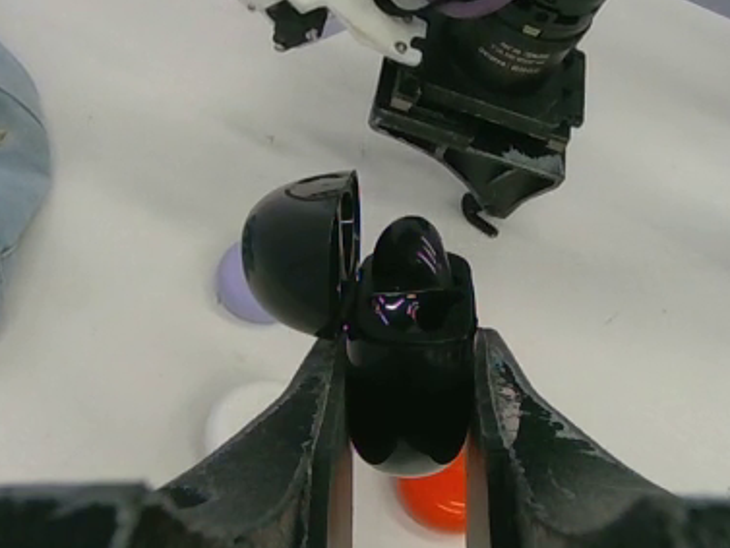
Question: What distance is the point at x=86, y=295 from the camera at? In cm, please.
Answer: 38 cm.

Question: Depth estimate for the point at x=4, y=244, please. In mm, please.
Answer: 353 mm.

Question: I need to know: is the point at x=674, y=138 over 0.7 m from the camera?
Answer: No.

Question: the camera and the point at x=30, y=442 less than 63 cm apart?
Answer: Yes.

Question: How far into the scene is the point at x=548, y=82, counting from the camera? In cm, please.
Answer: 35 cm.

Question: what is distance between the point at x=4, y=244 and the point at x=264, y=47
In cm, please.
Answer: 24 cm.

